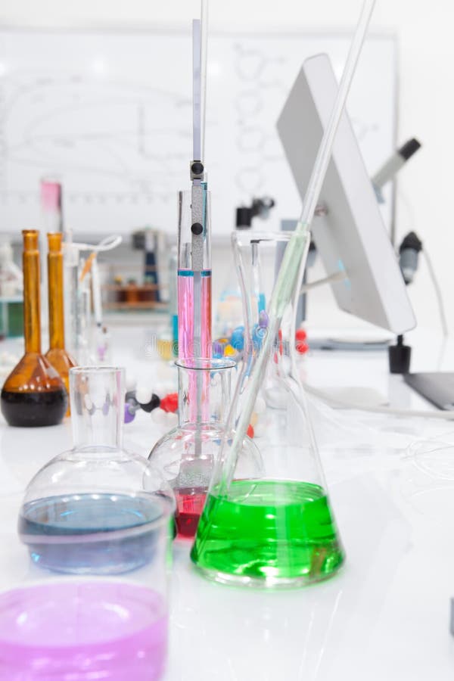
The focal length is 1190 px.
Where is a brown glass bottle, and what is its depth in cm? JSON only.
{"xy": [57, 310], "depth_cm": 126.5}
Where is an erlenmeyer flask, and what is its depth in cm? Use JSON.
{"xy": [288, 453], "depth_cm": 81.1}
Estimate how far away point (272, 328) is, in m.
0.81
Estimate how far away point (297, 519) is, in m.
0.78
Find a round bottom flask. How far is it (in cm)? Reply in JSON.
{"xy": [198, 438], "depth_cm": 86.3}
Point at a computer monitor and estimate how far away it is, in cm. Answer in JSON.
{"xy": [343, 204], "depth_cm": 124.9}
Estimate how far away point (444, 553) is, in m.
0.86
